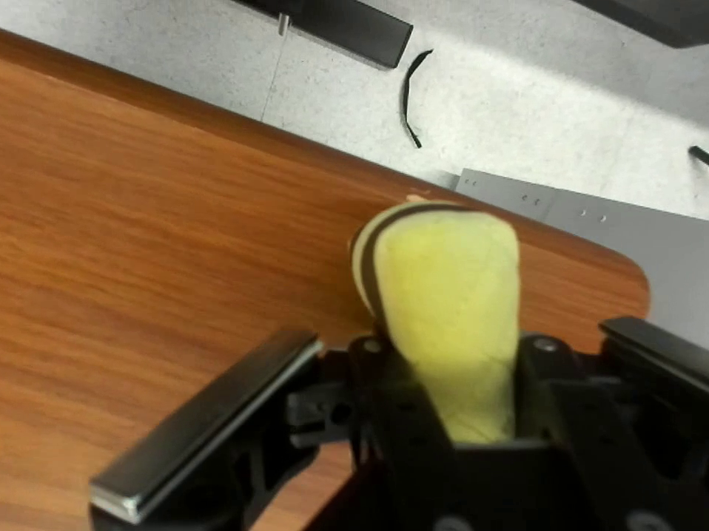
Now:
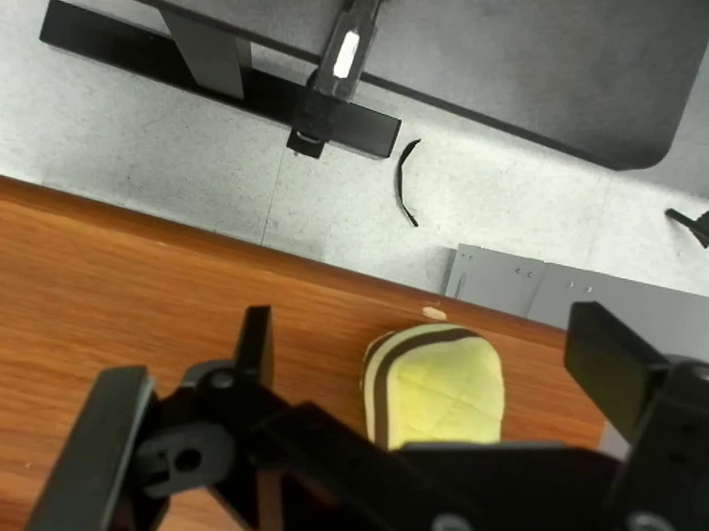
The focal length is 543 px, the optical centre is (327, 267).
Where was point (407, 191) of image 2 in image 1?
[413, 107]
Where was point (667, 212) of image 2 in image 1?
[690, 150]
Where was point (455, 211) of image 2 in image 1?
[463, 134]
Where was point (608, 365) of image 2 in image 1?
on the gripper
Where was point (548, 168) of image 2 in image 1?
[569, 93]
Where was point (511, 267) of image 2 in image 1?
[517, 194]
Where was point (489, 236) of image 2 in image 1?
[497, 163]
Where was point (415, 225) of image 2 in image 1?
[418, 146]
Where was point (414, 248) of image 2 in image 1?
[415, 171]
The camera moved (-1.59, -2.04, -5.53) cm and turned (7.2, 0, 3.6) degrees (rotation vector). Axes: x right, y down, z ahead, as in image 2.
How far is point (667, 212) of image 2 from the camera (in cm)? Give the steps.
Same point in image 1: (690, 150)
Lens distortion: small
With the camera's turn undone = (690, 150) rotated by (-7.2, 0, -3.6) degrees = (676, 198)
Disparity in y = 198 − 212 = -14 px
Pixels from centre = 198 − 267 = -69 px
Depth = (focal length × move down − pixels from centre × move ahead) / disparity = (543 × (-2.04) − (-69) × (-5.53)) / (-14) = (-1107.72 − 381.57) / (-14) = -1489.29 / (-14) = 106.4 cm
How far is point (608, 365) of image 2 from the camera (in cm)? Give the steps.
Same point in image 1: it moves with the camera, so can't triangulate
Estimated depth ≈ 13.9 cm
